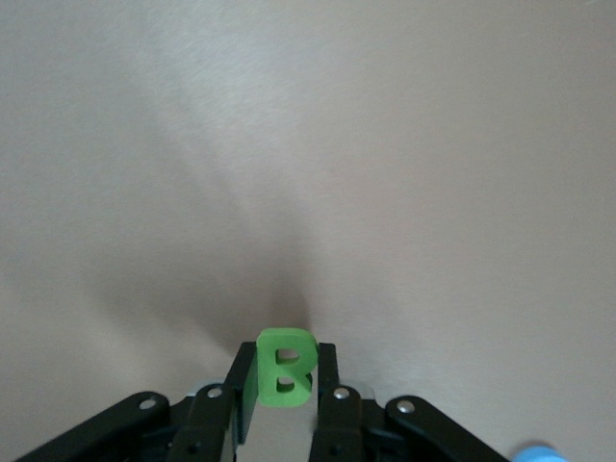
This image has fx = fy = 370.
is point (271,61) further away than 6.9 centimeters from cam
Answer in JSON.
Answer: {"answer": true}
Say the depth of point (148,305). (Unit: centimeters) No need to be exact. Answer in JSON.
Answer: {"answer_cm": 16}
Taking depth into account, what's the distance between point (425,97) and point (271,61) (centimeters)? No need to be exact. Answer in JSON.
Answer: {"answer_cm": 7}
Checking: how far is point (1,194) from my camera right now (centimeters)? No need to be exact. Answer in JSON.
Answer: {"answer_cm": 15}
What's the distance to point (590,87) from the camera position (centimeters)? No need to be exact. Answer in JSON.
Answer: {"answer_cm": 18}
